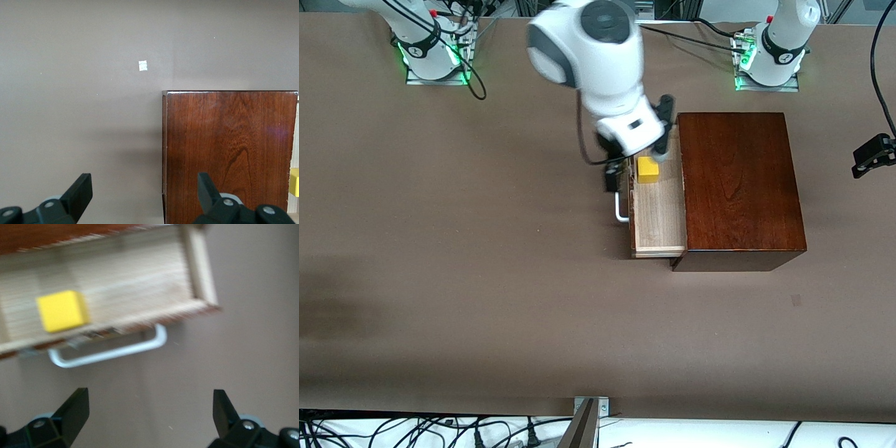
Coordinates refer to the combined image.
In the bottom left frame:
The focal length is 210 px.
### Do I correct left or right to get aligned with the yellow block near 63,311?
left

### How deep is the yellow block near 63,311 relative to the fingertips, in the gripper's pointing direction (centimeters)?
12

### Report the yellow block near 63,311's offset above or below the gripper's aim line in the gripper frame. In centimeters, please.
up 5

